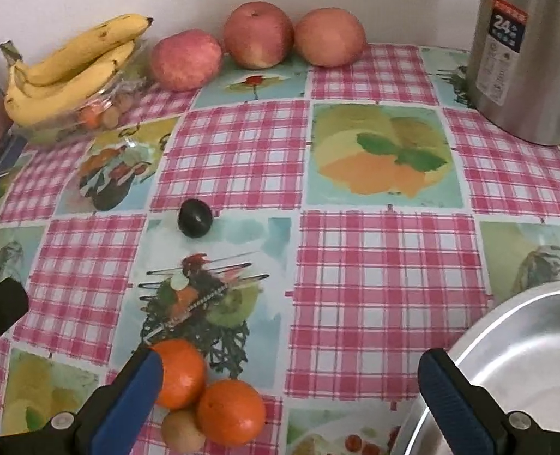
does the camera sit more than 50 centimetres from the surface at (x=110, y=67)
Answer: no
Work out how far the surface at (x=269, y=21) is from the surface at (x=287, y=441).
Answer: 36.5 centimetres
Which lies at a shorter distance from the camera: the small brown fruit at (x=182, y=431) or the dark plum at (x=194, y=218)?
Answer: the small brown fruit
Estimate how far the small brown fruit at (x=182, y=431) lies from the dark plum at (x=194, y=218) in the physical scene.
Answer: 13.6 centimetres
